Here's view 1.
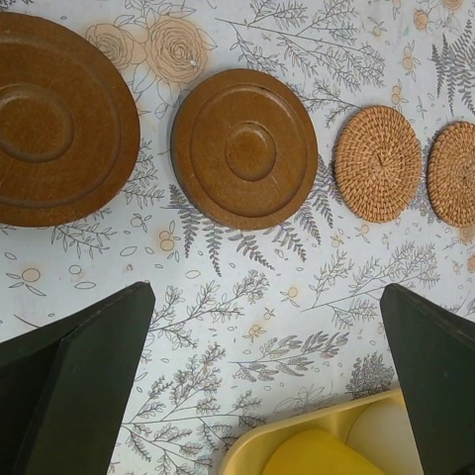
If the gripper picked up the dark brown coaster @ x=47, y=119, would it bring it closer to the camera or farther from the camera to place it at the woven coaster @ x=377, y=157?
Farther.

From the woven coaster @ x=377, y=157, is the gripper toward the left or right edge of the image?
Left.

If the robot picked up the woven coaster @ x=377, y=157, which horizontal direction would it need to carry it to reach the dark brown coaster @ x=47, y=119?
Left.

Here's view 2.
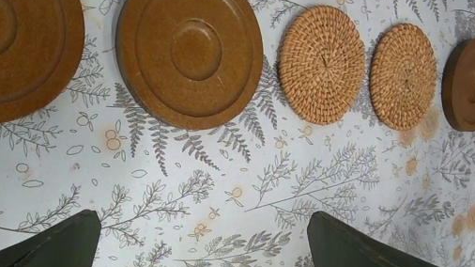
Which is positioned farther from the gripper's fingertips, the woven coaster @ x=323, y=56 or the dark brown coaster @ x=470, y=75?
The dark brown coaster.

